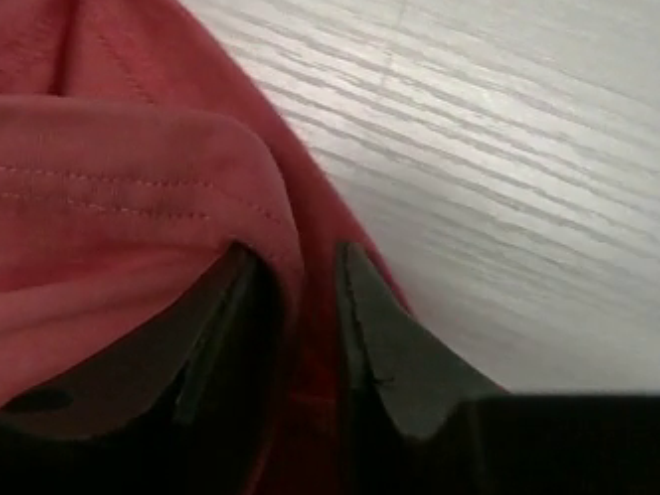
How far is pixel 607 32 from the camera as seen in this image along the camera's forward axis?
156mm

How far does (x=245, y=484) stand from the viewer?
13.2 centimetres

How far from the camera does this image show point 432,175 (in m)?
0.160

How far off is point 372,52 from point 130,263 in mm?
66

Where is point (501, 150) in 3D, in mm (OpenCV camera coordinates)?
(35, -20, 158)

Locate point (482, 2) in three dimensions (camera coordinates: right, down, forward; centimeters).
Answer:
(3.1, -5.1, 15.7)

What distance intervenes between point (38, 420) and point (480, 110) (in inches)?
4.49

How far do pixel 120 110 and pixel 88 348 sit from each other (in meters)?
0.049

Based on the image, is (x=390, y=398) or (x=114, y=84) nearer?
(x=390, y=398)

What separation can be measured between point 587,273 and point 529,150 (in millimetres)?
28

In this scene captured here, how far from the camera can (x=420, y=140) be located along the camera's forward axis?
0.159 m

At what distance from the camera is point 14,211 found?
154 millimetres

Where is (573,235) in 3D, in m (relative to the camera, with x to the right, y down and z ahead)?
(0.049, -0.003, 0.158)

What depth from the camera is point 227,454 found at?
107mm

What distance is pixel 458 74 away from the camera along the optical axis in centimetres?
15.8

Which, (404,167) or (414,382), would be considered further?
(404,167)

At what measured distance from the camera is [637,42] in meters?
0.155

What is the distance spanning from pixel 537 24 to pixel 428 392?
102mm

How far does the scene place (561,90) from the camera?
0.157 meters

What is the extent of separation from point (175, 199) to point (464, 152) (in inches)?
2.31
